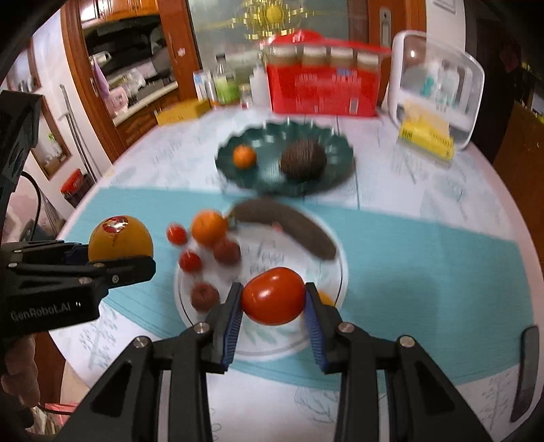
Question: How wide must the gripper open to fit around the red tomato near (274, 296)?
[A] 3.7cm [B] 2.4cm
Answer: [A]

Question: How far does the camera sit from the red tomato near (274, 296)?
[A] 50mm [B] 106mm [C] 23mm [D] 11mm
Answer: [B]

